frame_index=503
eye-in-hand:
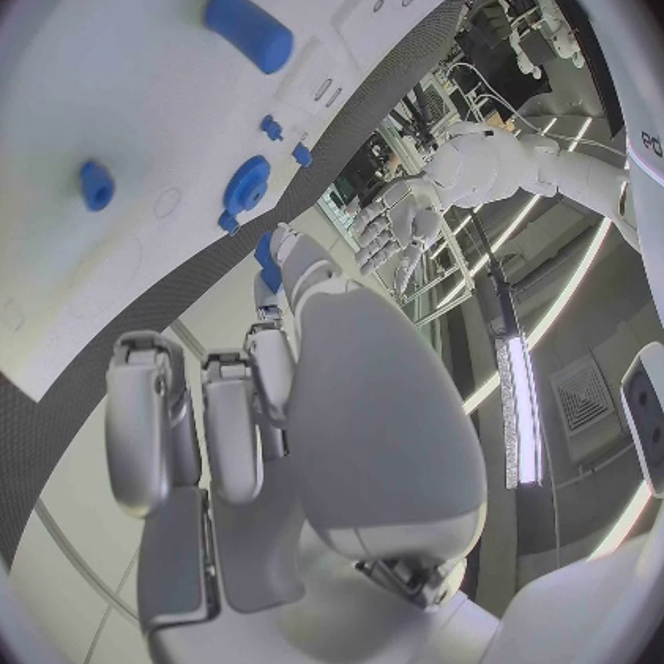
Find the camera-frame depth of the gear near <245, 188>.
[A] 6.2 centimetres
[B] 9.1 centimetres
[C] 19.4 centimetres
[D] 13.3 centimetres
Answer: [C] 19.4 centimetres
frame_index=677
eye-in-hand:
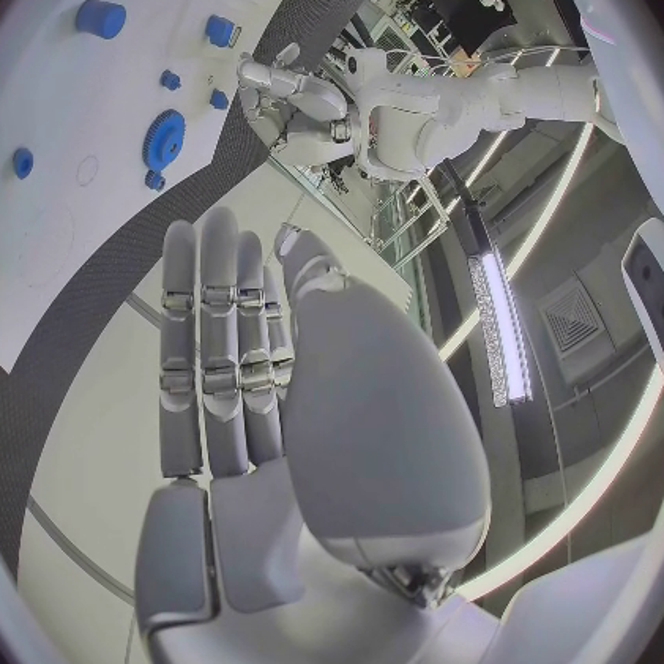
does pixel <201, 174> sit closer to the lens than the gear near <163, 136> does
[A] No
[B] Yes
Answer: [A] No
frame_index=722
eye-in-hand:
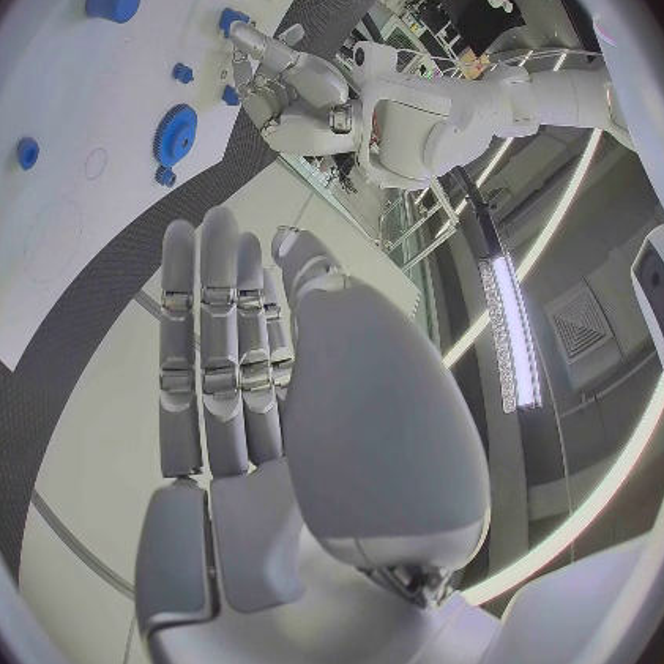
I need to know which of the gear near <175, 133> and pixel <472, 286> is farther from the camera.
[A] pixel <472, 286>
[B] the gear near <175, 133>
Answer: [A] pixel <472, 286>
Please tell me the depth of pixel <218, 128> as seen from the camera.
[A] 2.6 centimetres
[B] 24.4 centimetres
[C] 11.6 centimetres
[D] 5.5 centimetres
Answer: [B] 24.4 centimetres
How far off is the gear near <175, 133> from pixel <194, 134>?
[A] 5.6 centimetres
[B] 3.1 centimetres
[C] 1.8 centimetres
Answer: [B] 3.1 centimetres
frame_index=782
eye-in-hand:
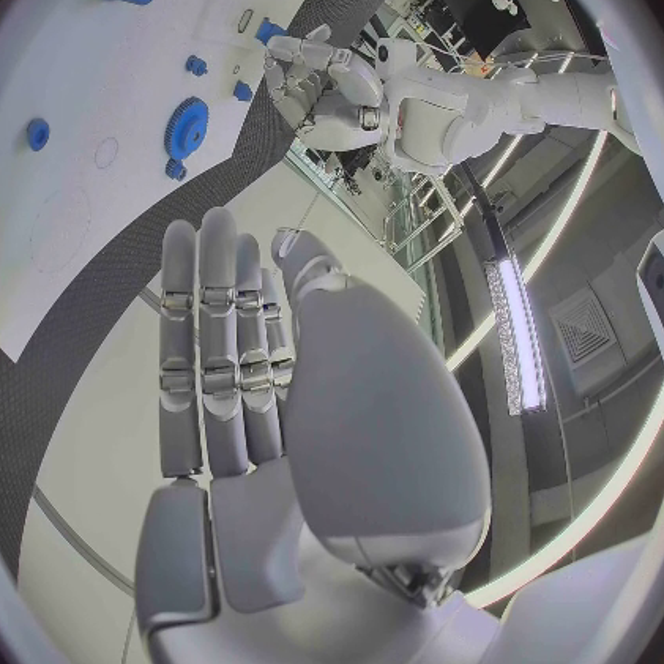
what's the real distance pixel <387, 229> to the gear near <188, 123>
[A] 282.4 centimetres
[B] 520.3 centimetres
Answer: [A] 282.4 centimetres
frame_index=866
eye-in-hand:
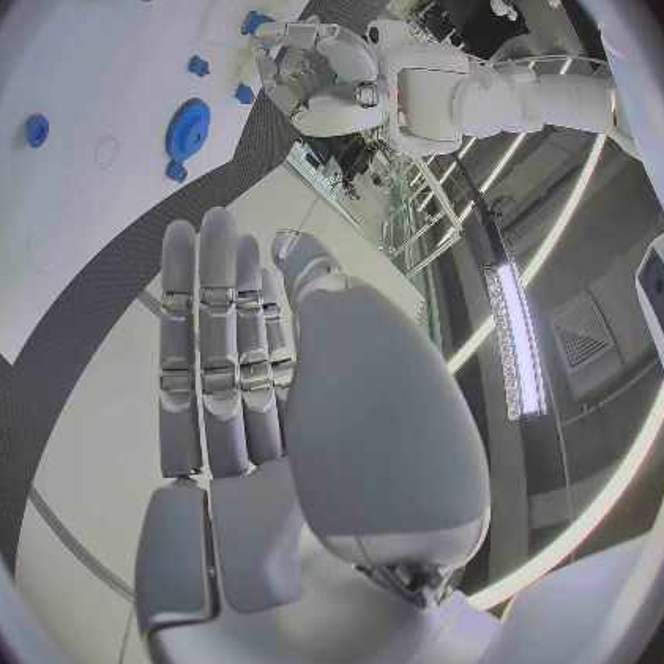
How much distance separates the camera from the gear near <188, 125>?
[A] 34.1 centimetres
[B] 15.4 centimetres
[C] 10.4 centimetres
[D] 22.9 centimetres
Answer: [B] 15.4 centimetres
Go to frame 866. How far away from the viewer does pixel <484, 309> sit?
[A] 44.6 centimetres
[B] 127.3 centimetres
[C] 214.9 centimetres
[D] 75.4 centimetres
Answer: [C] 214.9 centimetres
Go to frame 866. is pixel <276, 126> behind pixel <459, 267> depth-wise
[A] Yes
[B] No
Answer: [B] No
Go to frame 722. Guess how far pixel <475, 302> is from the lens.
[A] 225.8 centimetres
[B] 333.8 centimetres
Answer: [A] 225.8 centimetres
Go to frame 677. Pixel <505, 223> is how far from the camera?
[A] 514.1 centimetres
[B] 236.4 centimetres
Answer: [B] 236.4 centimetres
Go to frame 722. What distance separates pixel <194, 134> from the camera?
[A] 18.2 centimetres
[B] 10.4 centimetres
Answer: [A] 18.2 centimetres
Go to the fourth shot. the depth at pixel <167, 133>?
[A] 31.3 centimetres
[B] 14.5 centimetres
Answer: [B] 14.5 centimetres
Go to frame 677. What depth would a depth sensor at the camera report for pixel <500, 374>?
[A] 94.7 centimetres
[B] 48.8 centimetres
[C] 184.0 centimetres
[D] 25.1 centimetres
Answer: [B] 48.8 centimetres
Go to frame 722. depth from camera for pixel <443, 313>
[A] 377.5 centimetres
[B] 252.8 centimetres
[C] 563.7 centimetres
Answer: [B] 252.8 centimetres
